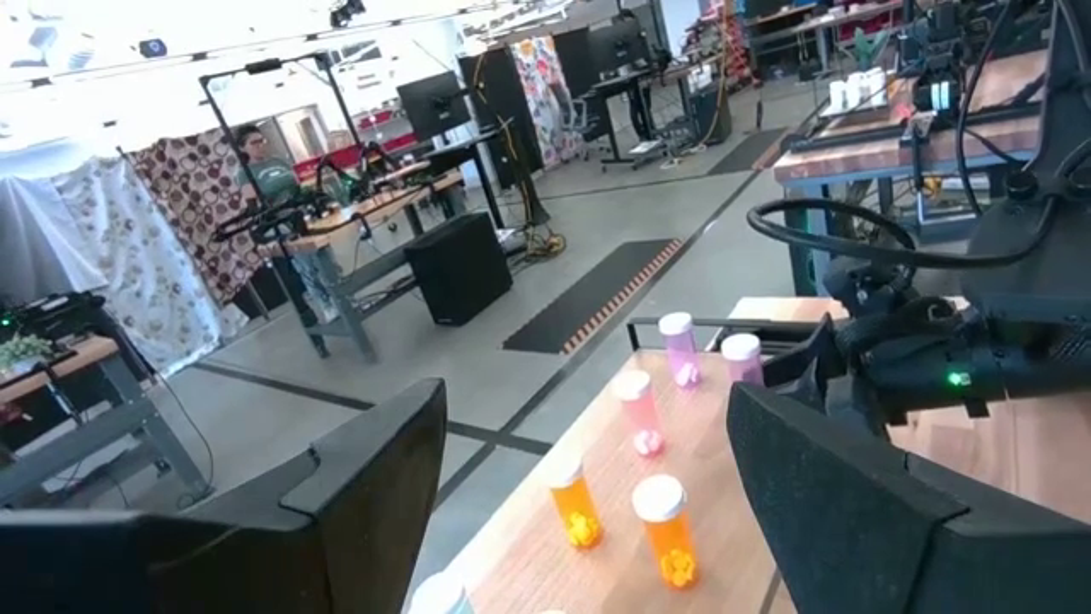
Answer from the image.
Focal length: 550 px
Operator: With two side-by-side cameras at this spot, which would have the smaller pixel offset between views: the white cap @ x=657, y=493 or the pink bottle @ x=675, y=323?
Robot: the pink bottle
Operator: If the pink bottle @ x=675, y=323 gets picked up only if it is not farther from the camera than the white cap @ x=657, y=493, does the pink bottle @ x=675, y=323 get picked up?
Robot: no
